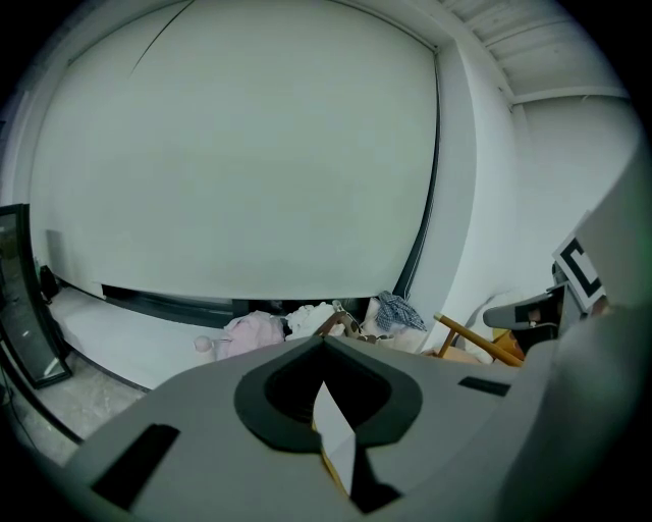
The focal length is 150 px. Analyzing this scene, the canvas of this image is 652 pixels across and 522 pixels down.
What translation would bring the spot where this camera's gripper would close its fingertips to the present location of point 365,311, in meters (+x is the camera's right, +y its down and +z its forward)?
(0.272, 0.266, 0.833)

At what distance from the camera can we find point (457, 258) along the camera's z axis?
576mm

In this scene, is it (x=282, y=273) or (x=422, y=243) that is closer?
(x=282, y=273)

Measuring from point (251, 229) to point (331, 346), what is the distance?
53.8 cm

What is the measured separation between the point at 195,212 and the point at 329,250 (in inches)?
21.35

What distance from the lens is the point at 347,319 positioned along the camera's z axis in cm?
64.3

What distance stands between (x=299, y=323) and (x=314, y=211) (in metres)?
0.468

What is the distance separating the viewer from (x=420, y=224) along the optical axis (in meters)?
0.781

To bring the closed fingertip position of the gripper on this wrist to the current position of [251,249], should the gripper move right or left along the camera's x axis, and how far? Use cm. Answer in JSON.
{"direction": "left", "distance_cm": 27.5}

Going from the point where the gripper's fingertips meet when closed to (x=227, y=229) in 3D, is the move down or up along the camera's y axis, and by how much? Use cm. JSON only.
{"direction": "up", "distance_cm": 16.9}

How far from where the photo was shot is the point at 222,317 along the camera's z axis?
0.710m

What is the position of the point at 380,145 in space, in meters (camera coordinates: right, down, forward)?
(0.260, -0.516, 0.560)

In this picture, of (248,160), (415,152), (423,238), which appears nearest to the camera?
(248,160)

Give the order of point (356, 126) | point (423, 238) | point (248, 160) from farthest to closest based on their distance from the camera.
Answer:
point (423, 238) > point (356, 126) > point (248, 160)

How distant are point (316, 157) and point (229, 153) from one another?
310 mm

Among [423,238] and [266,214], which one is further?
[423,238]

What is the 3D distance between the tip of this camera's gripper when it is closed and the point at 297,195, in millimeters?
532

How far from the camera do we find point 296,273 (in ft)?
2.127

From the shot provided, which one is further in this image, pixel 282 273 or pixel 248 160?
pixel 282 273

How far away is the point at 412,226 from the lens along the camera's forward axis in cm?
76.6

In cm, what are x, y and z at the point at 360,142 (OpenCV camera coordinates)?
(15.9, -49.7, 53.4)

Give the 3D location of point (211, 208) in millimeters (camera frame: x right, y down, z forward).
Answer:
(-386, -188, 456)

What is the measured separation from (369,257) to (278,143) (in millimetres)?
625

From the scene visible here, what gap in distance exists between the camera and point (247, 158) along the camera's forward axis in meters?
0.441

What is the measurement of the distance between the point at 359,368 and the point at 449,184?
96.5 cm

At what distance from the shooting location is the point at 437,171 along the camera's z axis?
68.2 cm

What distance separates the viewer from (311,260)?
0.647 metres
